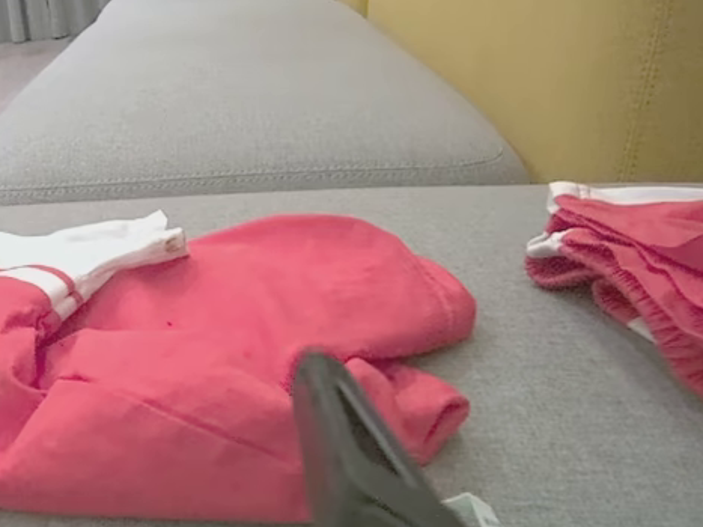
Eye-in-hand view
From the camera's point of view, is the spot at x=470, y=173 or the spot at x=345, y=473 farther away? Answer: The spot at x=470, y=173.
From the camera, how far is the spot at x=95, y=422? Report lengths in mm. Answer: 209 millimeters.
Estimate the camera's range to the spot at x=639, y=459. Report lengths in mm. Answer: 269 millimeters.
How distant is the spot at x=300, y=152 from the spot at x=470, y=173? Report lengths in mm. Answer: 149 millimeters.
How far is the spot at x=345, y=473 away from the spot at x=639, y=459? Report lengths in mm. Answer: 207 millimeters.
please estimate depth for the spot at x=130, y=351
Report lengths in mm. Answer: 233 millimeters.
